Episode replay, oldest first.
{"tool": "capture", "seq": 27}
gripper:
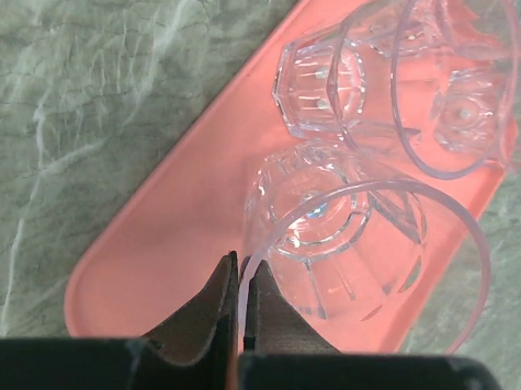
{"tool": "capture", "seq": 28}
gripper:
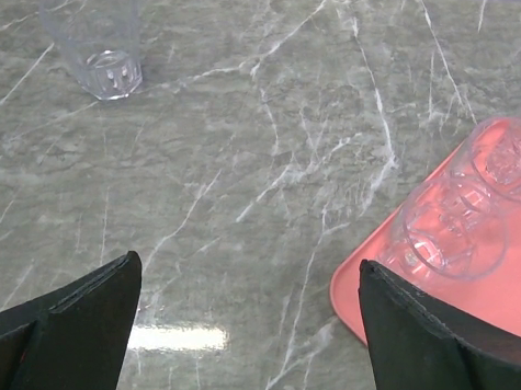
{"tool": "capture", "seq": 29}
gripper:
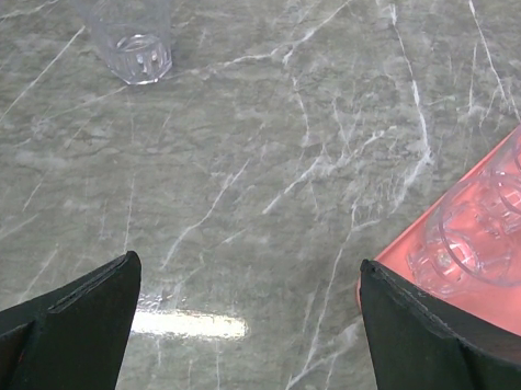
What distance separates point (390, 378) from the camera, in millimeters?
110 mm, roughly.
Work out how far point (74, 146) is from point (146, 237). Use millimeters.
roughly 121 mm
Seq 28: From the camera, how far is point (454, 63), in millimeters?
That's 520 mm.
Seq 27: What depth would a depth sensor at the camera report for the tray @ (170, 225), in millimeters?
Depth: 212 mm.
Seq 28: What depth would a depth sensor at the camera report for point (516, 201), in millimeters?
Roughly 441 mm from the viewpoint.
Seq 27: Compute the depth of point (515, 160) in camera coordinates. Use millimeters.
Somewhere near 370 mm.
